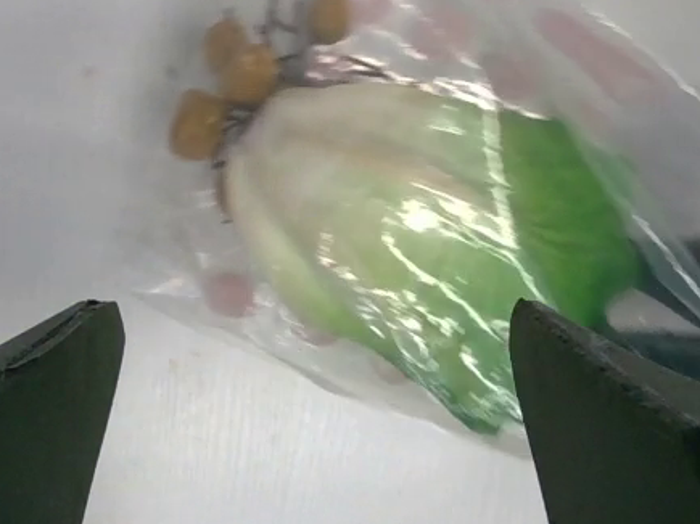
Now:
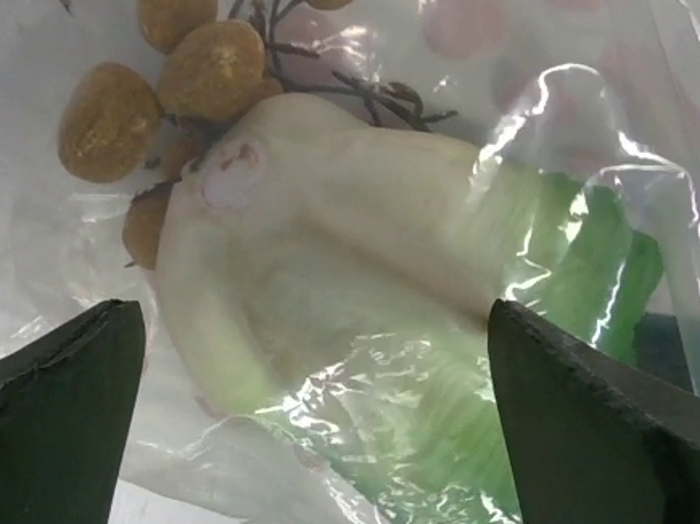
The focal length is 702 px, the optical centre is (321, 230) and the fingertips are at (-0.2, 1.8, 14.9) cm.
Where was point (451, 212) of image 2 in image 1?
[406, 121]
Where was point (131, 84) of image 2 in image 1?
[199, 94]
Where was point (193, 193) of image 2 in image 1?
[238, 143]
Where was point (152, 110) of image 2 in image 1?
[216, 109]
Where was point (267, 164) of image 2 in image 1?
[273, 114]
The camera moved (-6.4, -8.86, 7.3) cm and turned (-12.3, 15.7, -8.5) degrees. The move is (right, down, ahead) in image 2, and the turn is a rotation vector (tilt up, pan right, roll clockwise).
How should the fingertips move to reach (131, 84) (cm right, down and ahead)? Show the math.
Same point in image 1: (199, 94)
Lens distortion: small
Without the rotation = (199, 94) rotated by (12.3, -15.7, 8.5) degrees = (6, -129)
Shift in y = -129 - 84 = -213 px
Pixels from centre = -129 - 230 = -359 px
Depth = (focal length × move down - pixels from centre × move ahead) / shift = (702 × (-8.86) - (-359) × 7.3) / (-213) = (-6219.72 - (-2620.7)) / (-213) = -3599.02 / (-213) = 16.9 cm
Right of the camera = (x - centre x) × depth / focal length = (131 - 321) × 16.9 / 702 = -4.6 cm
Down from the camera = (y - centre y) × depth / focal length = (84 - 230) × 16.9 / 702 = -3.5 cm
From the fingertips = (right, down, depth) - fingertips = (-4.6, -3.5, 16.9) - (-0.2, 1.8, 14.9) = (-4.4, -5.3, 2.0) cm
Would closing now pinch that exact spot? no
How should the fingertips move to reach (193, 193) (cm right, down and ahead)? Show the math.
Same point in image 1: (238, 143)
Lens distortion: small
Without the rotation = (238, 143) rotated by (12.3, -15.7, 8.5) degrees = (49, -59)
Shift in y = -59 - 193 = -252 px
Pixels from centre = -59 - 230 = -289 px
Depth = (focal length × move down - pixels from centre × move ahead) / shift = (702 × (-8.86) - (-289) × 7.3) / (-252) = (-6219.72 - (-2109.7)) / (-252) = -4110.02 / (-252) = 16.3 cm
Right of the camera = (x - centre x) × depth / focal length = (193 - 321) × 16.3 / 702 = -3.0 cm
Down from the camera = (y - centre y) × depth / focal length = (193 - 230) × 16.3 / 702 = -0.9 cm
From the fingertips = (right, down, depth) - fingertips = (-3.0, -0.9, 16.3) - (-0.2, 1.8, 14.9) = (-2.8, -2.7, 1.4) cm
Would closing now pinch that exact spot? no
